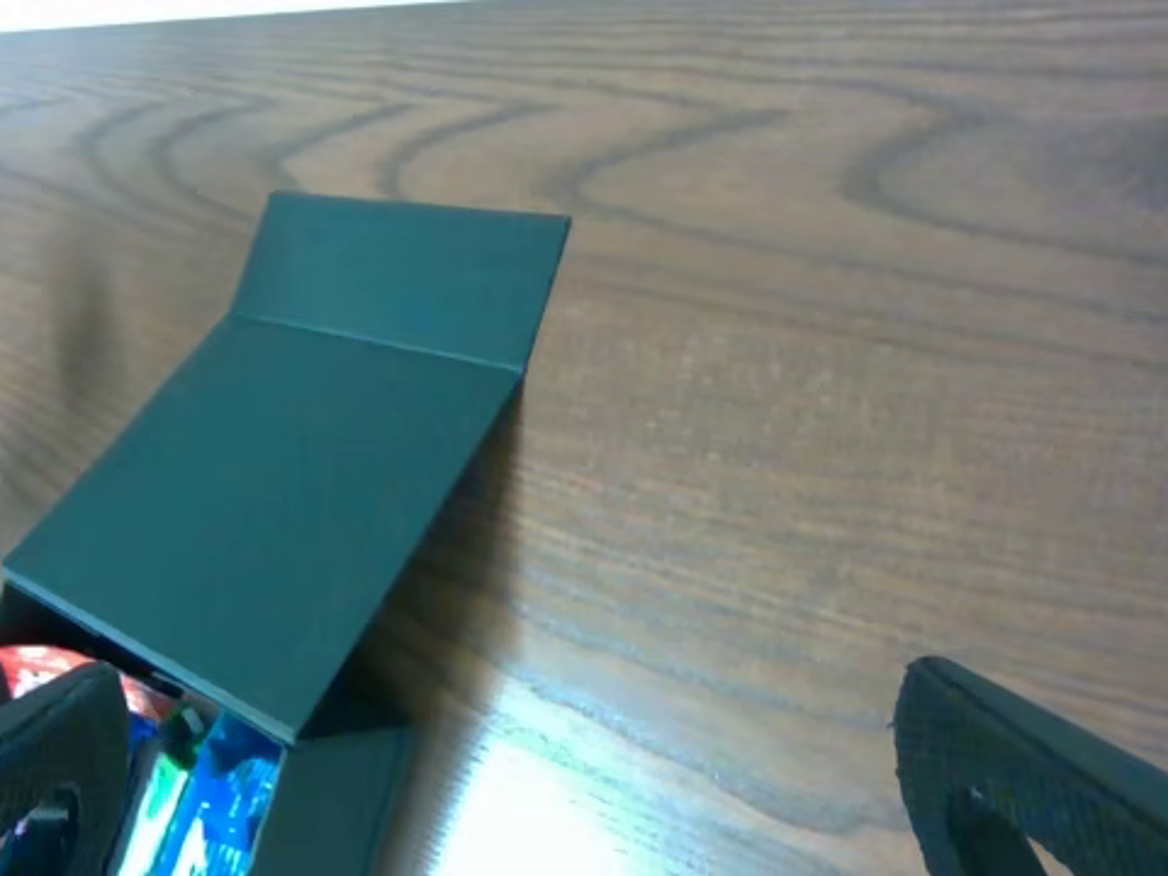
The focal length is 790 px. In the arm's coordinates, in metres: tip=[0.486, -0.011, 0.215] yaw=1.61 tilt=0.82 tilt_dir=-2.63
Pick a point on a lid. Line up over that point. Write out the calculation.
Lid: at (225, 546)
Where the gripper would land: (773, 679)
Error right in the image ≈ -0.220 m
Error up in the image ≈ 0.055 m
Image right, in the arm's axes = (cos(yaw), sin(yaw)) = (cos(1.61), sin(1.61)) = (-0.039, 0.999)
Image up, in the arm's axes = (-sin(yaw), cos(yaw)) = (-0.999, -0.039)
Move = error right * image right + error up * image up = -0.220 * (-0.039, 0.999) + 0.055 * (-0.999, -0.039) = (-0.046, -0.222) m
Goal = tip + move = (0.486, -0.011) + (-0.046, -0.222) = (0.440, -0.233) m
Length of the move = sqrt((-0.046)^2 + (-0.222)^2) = 0.227 m
Already lined up (within 0.02 m)? 0.227 >= 0.02, so no
